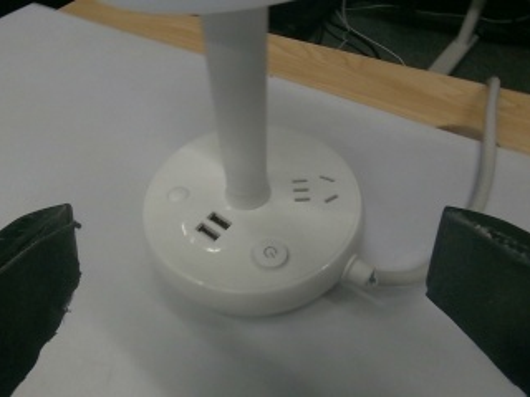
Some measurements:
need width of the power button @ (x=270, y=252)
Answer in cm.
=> 1.6
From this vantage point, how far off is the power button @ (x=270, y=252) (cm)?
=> 16.6
